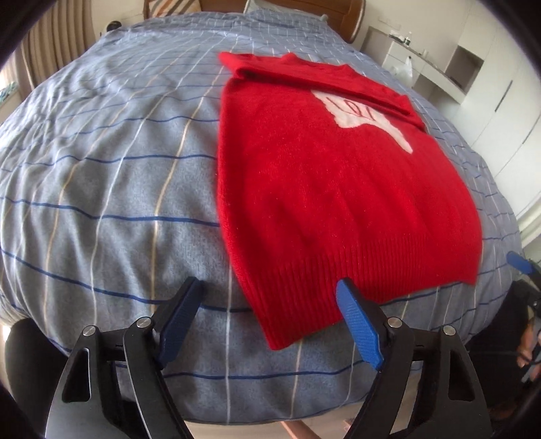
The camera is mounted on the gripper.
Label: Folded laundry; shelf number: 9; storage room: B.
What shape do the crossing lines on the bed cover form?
Rectangles
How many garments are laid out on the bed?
There is one garment laid out on the bed.
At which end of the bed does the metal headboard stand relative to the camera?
The headboard at the far end of the bed is wooden, not metal.
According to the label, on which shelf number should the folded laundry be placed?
Shelf number 9
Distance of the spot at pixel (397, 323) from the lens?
66 mm from the camera.
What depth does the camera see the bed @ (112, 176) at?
I'd estimate 123 mm.
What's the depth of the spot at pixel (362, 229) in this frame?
Somewhere near 131 mm.
